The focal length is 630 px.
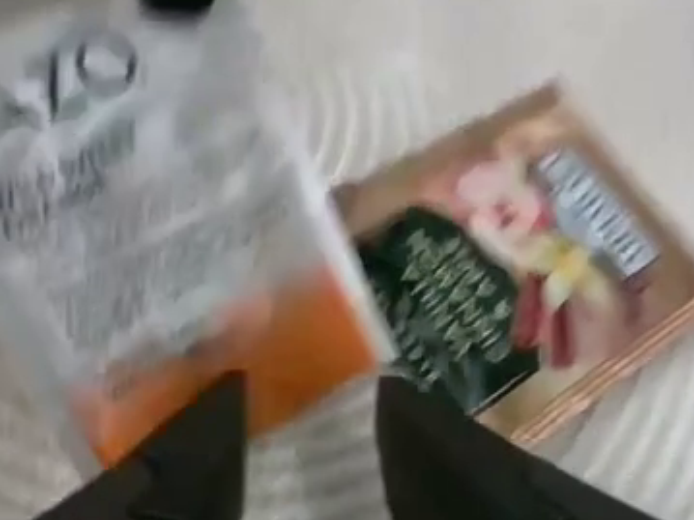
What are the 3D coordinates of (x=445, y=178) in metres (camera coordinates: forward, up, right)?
(0.146, 0.018, 0.022)

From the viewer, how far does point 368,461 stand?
11.8 cm

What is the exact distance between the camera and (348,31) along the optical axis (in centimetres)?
15.8

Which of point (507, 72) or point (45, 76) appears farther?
point (507, 72)

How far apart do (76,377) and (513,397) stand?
8.4 cm

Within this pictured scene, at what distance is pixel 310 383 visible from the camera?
0.120 metres

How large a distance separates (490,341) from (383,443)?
0.135 ft

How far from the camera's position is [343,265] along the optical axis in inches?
4.97

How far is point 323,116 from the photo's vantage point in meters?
0.146

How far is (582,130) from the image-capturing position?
0.532ft

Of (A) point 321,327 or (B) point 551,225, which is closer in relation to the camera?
(A) point 321,327

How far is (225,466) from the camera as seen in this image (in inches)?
2.83

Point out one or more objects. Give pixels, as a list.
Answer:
- white TAZO tea packet [99,196]

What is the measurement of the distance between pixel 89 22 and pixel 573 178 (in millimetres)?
111

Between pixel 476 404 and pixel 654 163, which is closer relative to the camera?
pixel 476 404

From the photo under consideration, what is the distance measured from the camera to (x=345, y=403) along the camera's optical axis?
121 millimetres

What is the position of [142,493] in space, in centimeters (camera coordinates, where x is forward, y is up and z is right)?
(6.0, -2.4, -2.1)

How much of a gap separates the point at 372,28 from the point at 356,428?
98 millimetres
